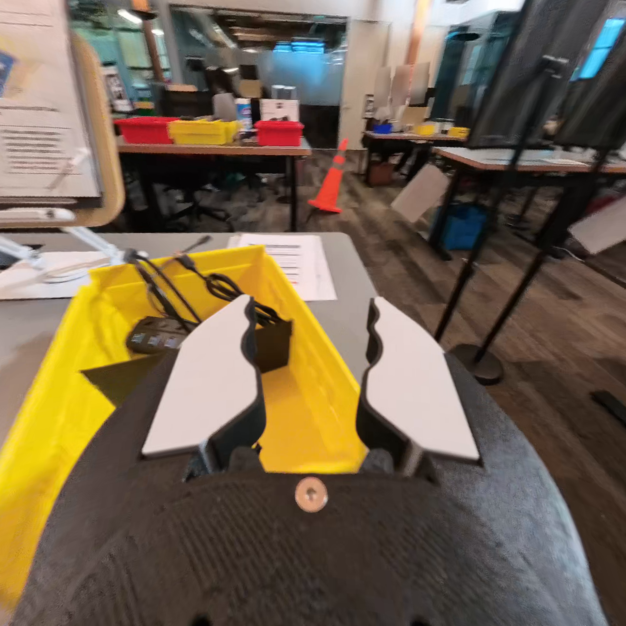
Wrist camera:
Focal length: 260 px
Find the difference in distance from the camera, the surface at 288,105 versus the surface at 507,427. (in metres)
1.73
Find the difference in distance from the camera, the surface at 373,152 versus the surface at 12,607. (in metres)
3.83
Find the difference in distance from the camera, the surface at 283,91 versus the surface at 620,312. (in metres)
1.00
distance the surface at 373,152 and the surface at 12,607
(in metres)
4.74
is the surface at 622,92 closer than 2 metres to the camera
Yes
